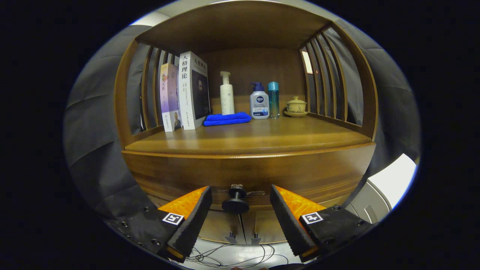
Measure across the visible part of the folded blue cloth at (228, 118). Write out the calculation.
Real span ≈ 13.3 cm
Edges: (204, 121), (250, 116)
Span in pixels = √((250 - 204)² + (121 - 116)²) = 46 px
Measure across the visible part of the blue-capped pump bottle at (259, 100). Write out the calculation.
Real span ≈ 6.0 cm
Edges: (249, 101), (268, 100)
Span in pixels = √((268 - 249)² + (101 - 100)²) = 19 px
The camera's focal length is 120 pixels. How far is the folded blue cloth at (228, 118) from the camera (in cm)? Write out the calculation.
Depth = focal length · real span / span in pixels = 120 · 13.3 / 46 = 34.7 cm
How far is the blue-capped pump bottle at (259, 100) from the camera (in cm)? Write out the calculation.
Depth = focal length · real span / span in pixels = 120 · 6.0 / 19 = 37.9 cm
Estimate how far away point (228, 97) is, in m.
0.38
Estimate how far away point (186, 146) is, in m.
0.18
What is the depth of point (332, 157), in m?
0.14
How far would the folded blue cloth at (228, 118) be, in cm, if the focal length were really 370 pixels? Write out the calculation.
Depth = focal length · real span / span in pixels = 370 · 13.3 / 46 = 107.0 cm
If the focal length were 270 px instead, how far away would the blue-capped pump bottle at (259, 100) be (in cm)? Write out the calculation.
Depth = focal length · real span / span in pixels = 270 · 6.0 / 19 = 85.3 cm
